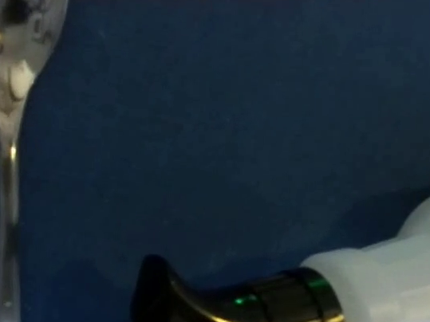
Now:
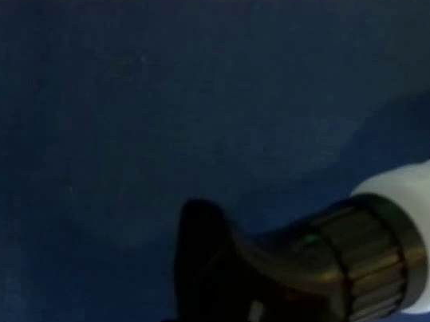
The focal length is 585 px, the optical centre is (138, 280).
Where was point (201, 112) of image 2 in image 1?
[274, 165]
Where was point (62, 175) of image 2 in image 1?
[161, 211]
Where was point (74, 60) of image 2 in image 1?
[177, 120]
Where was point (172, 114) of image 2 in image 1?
[251, 165]
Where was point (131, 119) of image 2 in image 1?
[218, 168]
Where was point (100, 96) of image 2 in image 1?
[195, 149]
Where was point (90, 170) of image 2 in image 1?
[183, 207]
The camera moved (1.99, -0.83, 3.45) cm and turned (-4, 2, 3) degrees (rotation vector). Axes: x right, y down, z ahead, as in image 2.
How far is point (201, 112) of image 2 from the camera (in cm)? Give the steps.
Same point in image 1: (274, 165)
Lens distortion: small
Corrected for the turn = (274, 165) rotated by (4, -2, -3) degrees = (247, 116)
Shift in x = 247 − 201 = 46 px
Pixels from centre = 247 − 138 = 109 px
Depth = (focal length × move right − pixels from centre × move ahead) ÷ shift = (585 × 1.99 − 109 × 3.45) ÷ 46 = (1164.15 − 376.05) ÷ 46 = 788.1 ÷ 46 = 17.1 cm
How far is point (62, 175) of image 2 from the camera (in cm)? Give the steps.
Same point in image 1: (161, 211)
Lens distortion: small
Corrected for the turn = (161, 211) rotated by (4, -2, -3) degrees = (136, 169)
Shift in x = 136 − 62 = 74 px
Pixels from centre = 136 − 138 = -2 px
Depth = (focal length × move right − pixels from centre × move ahead) ÷ shift = (585 × 1.99 − (-2) × 3.45) ÷ 74 = (1164.15 − (-6.9)) ÷ 74 = 1171.05 ÷ 74 = 15.8 cm
